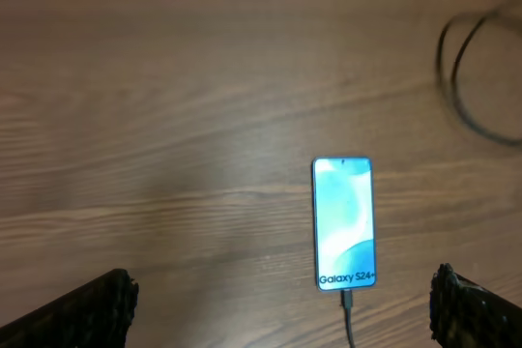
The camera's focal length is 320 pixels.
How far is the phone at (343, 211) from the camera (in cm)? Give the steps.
Actual size: about 15.6 cm
Edge pixels: (342, 158), (346, 288)
Apparent size = sqrt((346 - 342)^2 + (288 - 158)^2) = 130 px
Depth = focal length * actual size / apparent size = 320 * 15.6 / 130 = 38.4 cm
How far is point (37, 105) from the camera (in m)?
0.319
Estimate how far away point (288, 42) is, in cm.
38.1
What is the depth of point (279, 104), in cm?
37.5
